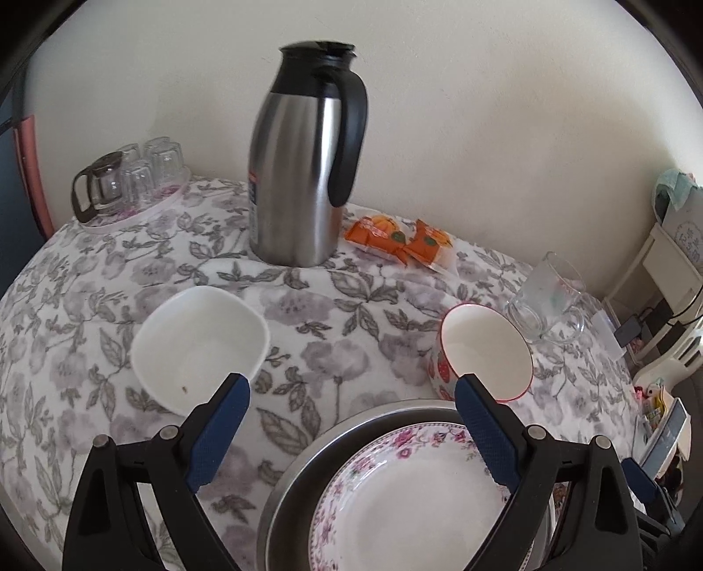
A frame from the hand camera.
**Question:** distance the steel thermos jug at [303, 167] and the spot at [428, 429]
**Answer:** 26.7 cm

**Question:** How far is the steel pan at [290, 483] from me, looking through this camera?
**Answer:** 13.5 cm

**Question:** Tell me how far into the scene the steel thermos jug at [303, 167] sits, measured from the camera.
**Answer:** 25.0 cm

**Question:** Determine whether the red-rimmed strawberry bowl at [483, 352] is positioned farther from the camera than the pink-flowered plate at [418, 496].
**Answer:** Yes

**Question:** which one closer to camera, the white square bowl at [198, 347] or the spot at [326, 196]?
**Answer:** The white square bowl at [198, 347]

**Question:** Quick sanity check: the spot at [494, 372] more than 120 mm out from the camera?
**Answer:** Yes

